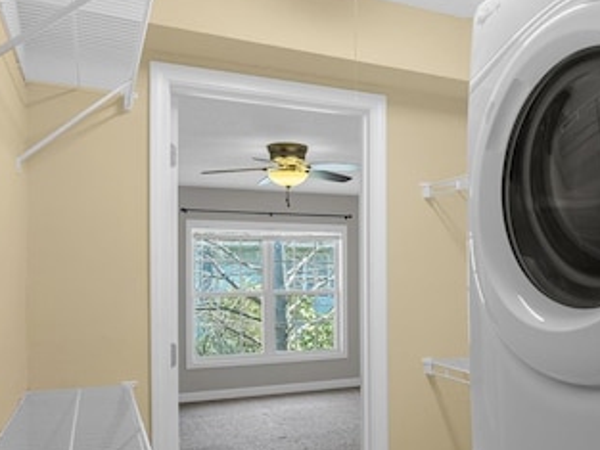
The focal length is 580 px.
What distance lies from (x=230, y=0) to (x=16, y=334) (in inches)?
48.4

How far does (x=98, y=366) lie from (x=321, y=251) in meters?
5.16

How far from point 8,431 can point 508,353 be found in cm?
125

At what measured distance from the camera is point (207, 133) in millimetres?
4420

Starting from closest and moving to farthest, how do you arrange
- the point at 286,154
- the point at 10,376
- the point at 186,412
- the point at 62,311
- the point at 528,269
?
1. the point at 528,269
2. the point at 10,376
3. the point at 62,311
4. the point at 286,154
5. the point at 186,412

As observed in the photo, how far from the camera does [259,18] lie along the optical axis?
6.93ft

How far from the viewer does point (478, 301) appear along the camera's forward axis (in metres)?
1.04

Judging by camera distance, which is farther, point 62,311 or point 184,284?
point 184,284

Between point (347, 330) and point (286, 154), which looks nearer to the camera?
point (286, 154)

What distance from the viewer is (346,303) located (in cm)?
701

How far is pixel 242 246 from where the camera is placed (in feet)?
22.8

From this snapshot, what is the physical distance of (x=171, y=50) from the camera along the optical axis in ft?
7.21

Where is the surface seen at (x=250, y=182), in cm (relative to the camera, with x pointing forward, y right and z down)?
(632, -46, -41)

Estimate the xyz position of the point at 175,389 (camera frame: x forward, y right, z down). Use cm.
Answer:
(215, -43, 60)

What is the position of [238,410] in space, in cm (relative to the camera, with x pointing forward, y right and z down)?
(596, -59, 190)

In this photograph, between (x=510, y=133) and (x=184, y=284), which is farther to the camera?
(x=184, y=284)

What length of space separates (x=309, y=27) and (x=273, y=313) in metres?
5.08

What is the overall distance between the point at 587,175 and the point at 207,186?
587 cm

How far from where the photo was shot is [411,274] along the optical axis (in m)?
2.37

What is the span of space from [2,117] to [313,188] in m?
5.05

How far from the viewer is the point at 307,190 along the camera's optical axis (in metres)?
6.72

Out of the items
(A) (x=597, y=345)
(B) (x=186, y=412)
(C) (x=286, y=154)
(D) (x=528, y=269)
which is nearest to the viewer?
(A) (x=597, y=345)

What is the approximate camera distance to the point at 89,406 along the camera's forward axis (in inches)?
72.2
